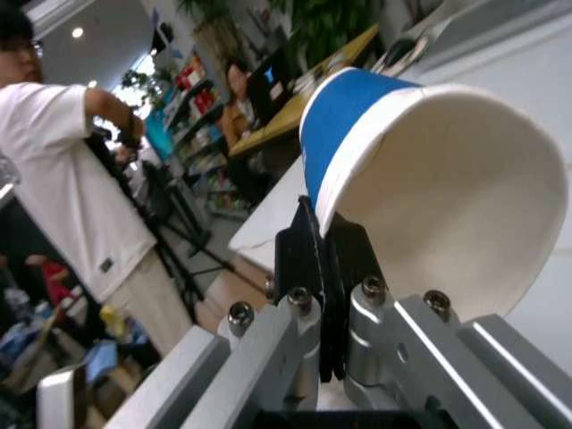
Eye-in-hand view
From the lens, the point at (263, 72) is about 1.86 meters away.
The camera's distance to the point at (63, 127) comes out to 0.91 meters.
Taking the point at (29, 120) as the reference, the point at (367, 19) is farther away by 1.79 meters.
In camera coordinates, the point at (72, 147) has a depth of 1.01 meters.
